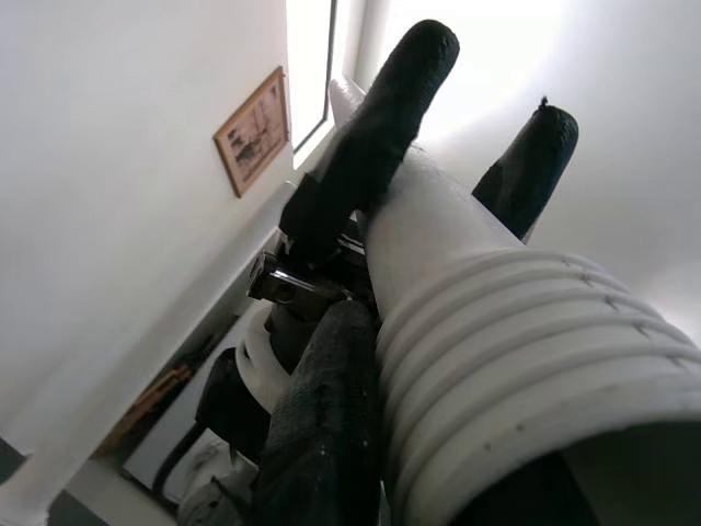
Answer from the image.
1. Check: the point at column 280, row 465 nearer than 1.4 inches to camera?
no
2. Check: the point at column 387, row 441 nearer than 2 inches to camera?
no
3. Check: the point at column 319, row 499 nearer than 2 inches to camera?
no
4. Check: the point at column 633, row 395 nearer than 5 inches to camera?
yes
